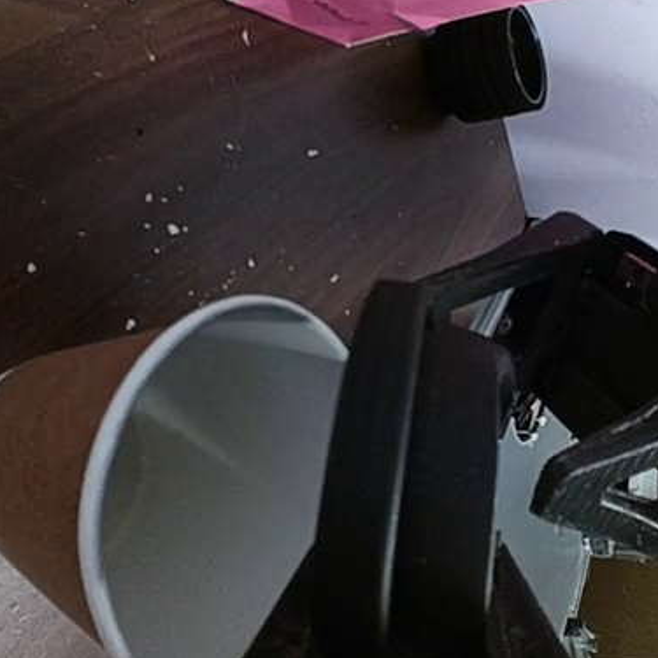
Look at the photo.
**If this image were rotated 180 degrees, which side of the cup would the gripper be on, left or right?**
Left.

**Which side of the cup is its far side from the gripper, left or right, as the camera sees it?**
Left.

